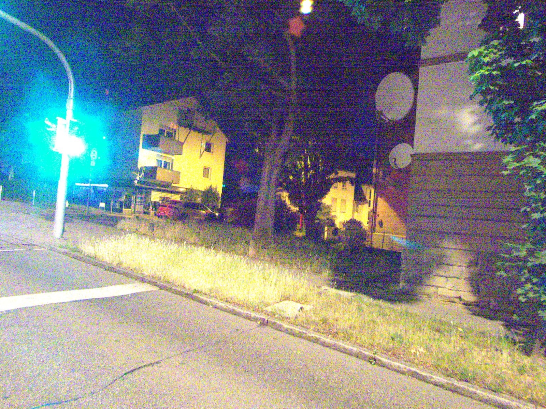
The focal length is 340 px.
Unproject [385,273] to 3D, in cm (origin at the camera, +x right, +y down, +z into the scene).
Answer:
(313, 186, 921)

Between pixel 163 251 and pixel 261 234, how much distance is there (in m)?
4.70

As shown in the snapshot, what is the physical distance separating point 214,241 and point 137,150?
21.6 metres

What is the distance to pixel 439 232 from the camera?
22.5ft

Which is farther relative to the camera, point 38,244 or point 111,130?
point 111,130

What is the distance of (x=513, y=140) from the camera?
4.01m

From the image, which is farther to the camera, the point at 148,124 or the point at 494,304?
the point at 148,124

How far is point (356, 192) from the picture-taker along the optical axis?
1718 inches

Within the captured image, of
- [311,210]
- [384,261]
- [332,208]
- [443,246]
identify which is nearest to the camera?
[443,246]

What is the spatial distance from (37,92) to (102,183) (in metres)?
9.47

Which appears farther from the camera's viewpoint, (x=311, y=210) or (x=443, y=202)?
(x=311, y=210)

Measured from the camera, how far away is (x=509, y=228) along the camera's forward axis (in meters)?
6.16

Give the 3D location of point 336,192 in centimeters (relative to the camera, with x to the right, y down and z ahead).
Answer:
(793, -139, 4146)

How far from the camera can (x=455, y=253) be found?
6.61 metres

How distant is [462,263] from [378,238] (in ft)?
50.4

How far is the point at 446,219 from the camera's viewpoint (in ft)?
22.2

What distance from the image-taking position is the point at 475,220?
648cm

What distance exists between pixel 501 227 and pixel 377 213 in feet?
52.4

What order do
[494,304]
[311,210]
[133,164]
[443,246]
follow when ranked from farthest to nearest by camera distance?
[133,164], [311,210], [443,246], [494,304]

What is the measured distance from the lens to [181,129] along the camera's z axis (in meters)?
33.6

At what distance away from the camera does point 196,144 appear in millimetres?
35191

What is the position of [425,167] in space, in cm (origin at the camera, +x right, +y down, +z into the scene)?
(327, -77, 708)

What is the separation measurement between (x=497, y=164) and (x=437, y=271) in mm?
2319
